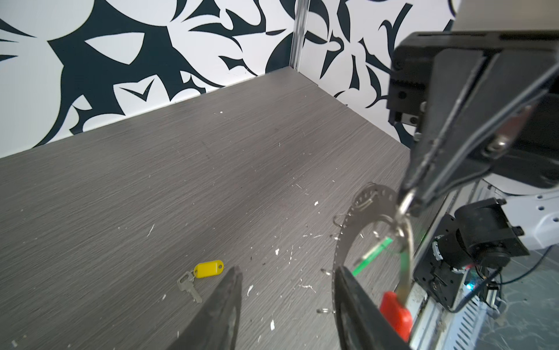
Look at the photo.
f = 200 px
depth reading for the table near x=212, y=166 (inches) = 18.7
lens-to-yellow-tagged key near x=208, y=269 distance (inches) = 13.4
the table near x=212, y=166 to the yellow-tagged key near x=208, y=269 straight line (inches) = 8.7
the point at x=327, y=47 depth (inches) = 29.6
